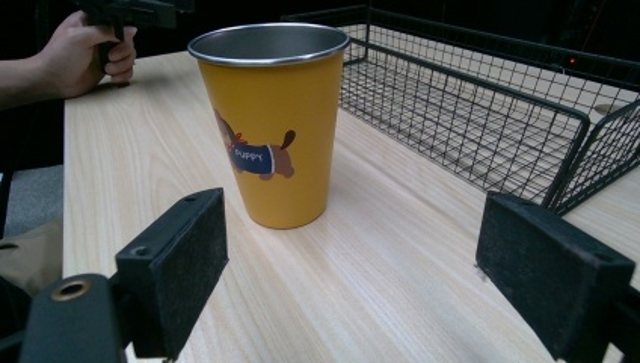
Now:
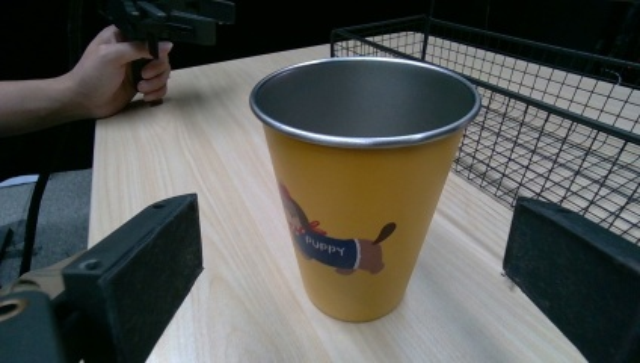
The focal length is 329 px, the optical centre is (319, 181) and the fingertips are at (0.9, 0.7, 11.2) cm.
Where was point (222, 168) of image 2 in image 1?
[183, 134]
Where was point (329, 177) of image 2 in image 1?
[243, 93]
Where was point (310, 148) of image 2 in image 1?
[231, 73]
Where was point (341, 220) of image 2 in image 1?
[257, 130]
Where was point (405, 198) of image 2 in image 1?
[300, 109]
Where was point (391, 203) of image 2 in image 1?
[291, 111]
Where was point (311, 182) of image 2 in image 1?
[232, 99]
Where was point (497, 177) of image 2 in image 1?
[434, 143]
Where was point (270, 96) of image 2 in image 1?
[205, 45]
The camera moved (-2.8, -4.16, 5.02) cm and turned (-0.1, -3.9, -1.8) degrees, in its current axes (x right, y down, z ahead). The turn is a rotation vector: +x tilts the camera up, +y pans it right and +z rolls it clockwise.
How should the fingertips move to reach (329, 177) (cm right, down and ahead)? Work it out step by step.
Same point in image 1: (243, 93)
Lens distortion: small
Without the rotation = (243, 93) rotated by (0.1, 3.9, 1.8) degrees = (269, 92)
Disparity in y = 92 − 177 = -85 px
Pixels from centre = 92 − 181 = -89 px
Depth = (focal length × move down − pixels from centre × move ahead) / disparity = (329 × (-4.16) − (-89) × 5.02) / (-85) = (-1368.64 − (-446.78)) / (-85) = -921.86 / (-85) = 10.8 cm
Right of the camera = (x − centre x) × depth / focal length = (329 − 319) × 10.8 / 329 = 0.3 cm
Down from the camera = (y − centre y) × depth / focal length = (177 − 181) × 10.8 / 329 = -0.1 cm
From the fingertips = (right, down, depth) − fingertips = (0.3, -0.1, 10.8) − (0.9, 0.7, 11.2) = (-0.6, -0.8, -0.4) cm
Between the fingers? yes
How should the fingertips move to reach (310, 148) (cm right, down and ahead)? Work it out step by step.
Same point in image 1: (231, 73)
Lens distortion: small
Without the rotation = (231, 73) rotated by (0.1, 3.9, 1.8) degrees = (258, 72)
Disparity in y = 72 − 148 = -76 px
Pixels from centre = 72 − 181 = -109 px
Depth = (focal length × move down − pixels from centre × move ahead) / disparity = (329 × (-4.16) − (-109) × 5.02) / (-76) = (-1368.64 − (-547.18)) / (-76) = -821.46 / (-76) = 10.8 cm
Right of the camera = (x − centre x) × depth / focal length = (310 − 319) × 10.8 / 329 = -0.3 cm
Down from the camera = (y − centre y) × depth / focal length = (148 − 181) × 10.8 / 329 = -1.1 cm
From the fingertips = (right, down, depth) − fingertips = (-0.3, -1.1, 10.8) − (0.9, 0.7, 11.2) = (-1.2, -1.8, -0.4) cm
Between the fingers? maybe
